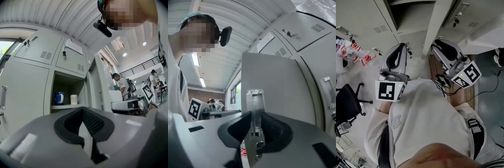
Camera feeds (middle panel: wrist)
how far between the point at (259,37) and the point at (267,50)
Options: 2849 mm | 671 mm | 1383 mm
1383 mm
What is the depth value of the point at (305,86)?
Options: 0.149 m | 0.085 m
0.149 m
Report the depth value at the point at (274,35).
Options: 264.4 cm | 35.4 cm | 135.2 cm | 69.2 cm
35.4 cm
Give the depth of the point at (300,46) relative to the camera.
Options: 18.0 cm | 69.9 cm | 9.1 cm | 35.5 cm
18.0 cm
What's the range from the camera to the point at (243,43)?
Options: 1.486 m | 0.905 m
1.486 m
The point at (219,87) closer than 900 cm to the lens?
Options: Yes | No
Yes
